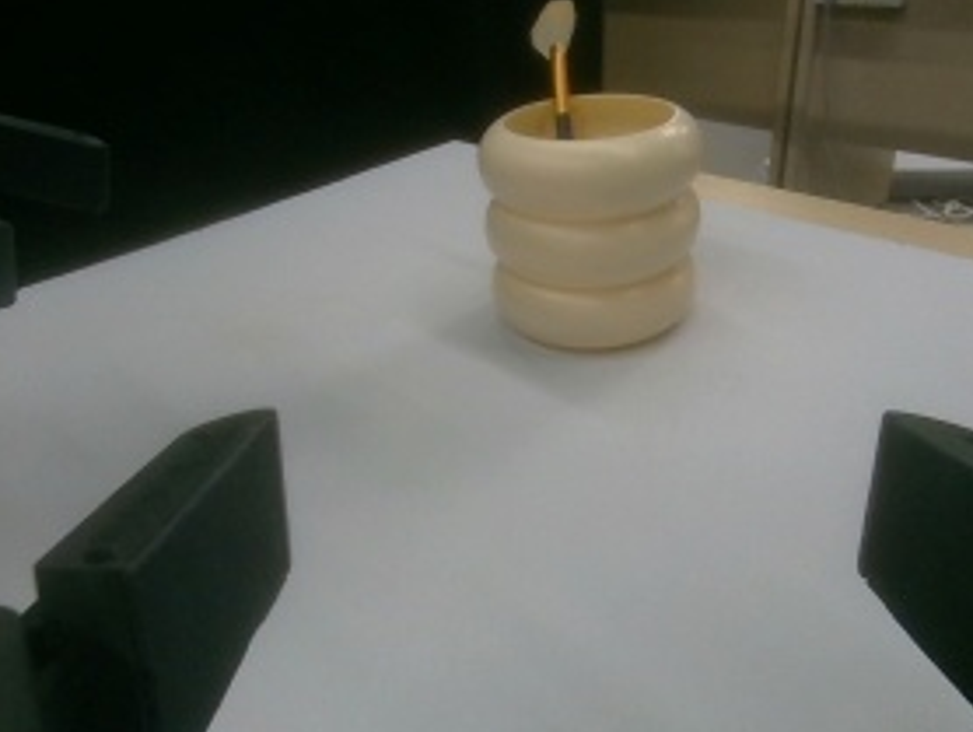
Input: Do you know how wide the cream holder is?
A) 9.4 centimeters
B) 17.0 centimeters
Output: A) 9.4 centimeters
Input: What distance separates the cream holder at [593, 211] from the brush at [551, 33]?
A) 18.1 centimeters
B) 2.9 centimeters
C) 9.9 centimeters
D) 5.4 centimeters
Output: C) 9.9 centimeters
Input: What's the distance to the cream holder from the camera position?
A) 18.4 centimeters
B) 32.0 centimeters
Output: B) 32.0 centimeters
